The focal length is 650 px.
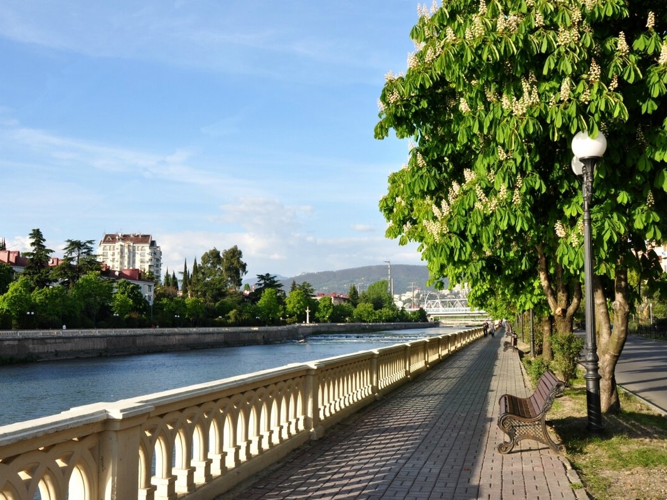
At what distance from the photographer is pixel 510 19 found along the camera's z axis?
7.77 meters

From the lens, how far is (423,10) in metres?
9.62

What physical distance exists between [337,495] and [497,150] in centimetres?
461

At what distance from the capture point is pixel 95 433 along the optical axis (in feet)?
14.6

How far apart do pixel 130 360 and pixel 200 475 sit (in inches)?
2257

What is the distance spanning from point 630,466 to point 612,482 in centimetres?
82

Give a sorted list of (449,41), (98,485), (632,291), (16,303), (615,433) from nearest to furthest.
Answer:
(98,485) → (449,41) → (615,433) → (632,291) → (16,303)

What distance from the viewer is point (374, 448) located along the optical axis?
8.78 meters

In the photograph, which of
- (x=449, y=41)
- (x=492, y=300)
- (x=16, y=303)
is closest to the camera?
(x=449, y=41)

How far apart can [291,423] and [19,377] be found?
39163 millimetres

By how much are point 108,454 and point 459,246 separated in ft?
18.4

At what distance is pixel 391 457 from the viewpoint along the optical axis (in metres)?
8.24

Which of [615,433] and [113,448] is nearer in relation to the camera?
[113,448]

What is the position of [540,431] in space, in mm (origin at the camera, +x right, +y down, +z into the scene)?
(2680, 2348, 8427)

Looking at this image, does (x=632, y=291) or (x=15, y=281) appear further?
(x=15, y=281)

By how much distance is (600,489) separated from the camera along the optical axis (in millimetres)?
6697

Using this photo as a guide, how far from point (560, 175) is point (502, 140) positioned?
88.9 inches

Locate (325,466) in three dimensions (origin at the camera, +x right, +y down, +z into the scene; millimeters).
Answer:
(-96, 2548, 7621)

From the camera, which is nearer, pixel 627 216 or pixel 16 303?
pixel 627 216

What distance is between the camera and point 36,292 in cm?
7266

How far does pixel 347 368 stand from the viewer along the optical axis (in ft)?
38.1

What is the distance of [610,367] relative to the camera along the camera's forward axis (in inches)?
441

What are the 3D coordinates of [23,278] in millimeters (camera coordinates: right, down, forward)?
(-34373, 3132, 71271)
